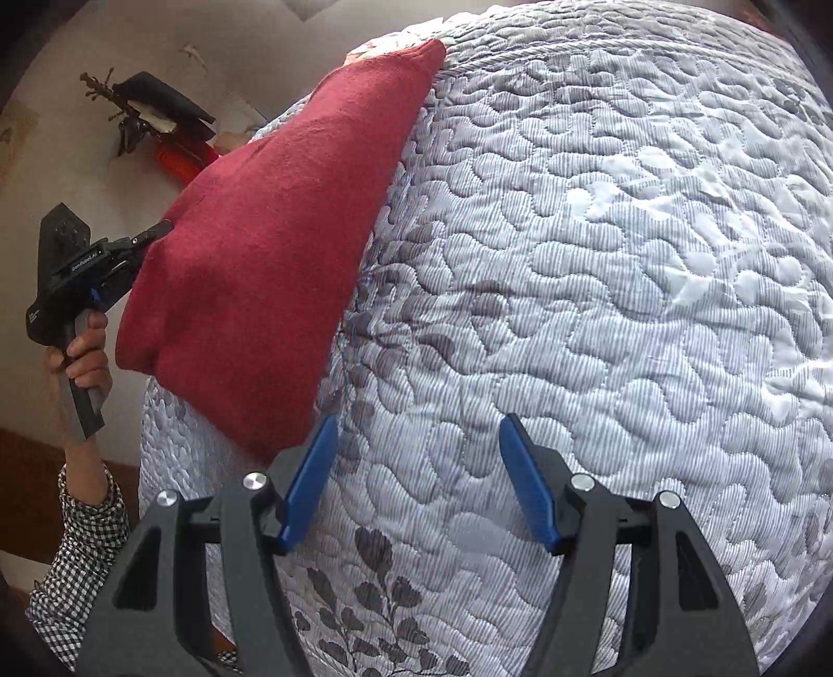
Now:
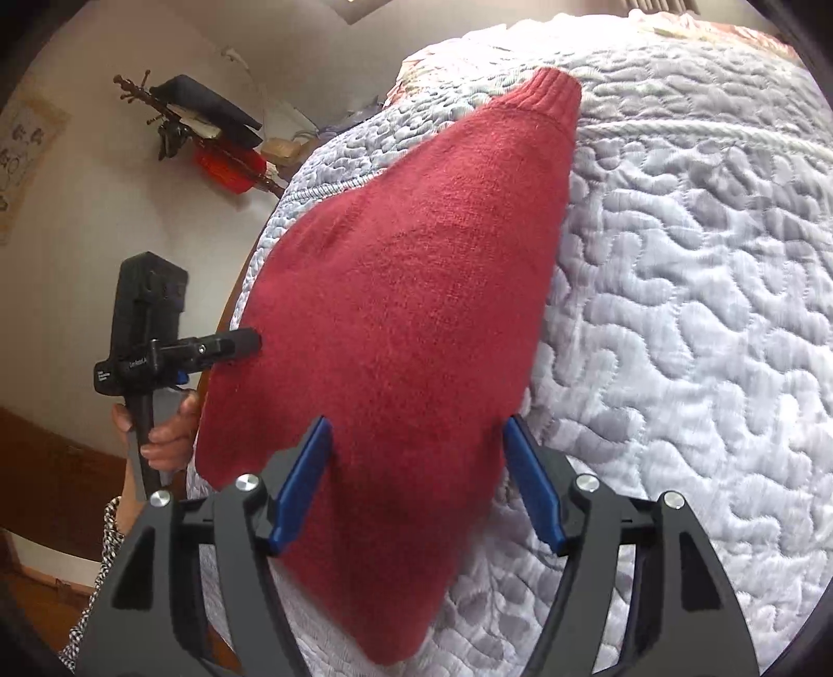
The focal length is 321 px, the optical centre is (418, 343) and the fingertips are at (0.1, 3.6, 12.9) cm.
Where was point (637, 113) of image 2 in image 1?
[468, 58]
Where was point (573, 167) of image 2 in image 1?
[420, 103]
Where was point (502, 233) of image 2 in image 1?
[357, 139]
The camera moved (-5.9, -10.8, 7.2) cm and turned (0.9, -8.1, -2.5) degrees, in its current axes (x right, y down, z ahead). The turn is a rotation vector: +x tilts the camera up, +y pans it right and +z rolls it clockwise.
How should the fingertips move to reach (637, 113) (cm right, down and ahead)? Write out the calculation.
Match in image 1: (468, 58)
Lens distortion: too large to triangulate
Depth ≈ 12.7 cm
Right of the camera ≈ 14.0 cm
Down from the camera ≈ -14.7 cm
Offset = (right, down, depth) − fingertips = (14.0, -14.7, 12.7) − (0.1, 3.6, 12.9) = (13.9, -18.3, -0.2) cm
Would closing now pinch that exact spot? no
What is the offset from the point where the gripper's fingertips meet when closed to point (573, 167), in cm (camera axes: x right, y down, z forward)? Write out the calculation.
Match in image 1: (420, 103)
Lens distortion: too large to triangulate
Depth ≈ 17.5 cm
Right of the camera ≈ 10.5 cm
Down from the camera ≈ -11.9 cm
Offset = (right, down, depth) − fingertips = (10.5, -11.9, 17.5) − (0.1, 3.6, 12.9) = (10.4, -15.5, 4.6) cm
Would closing now pinch that exact spot? no
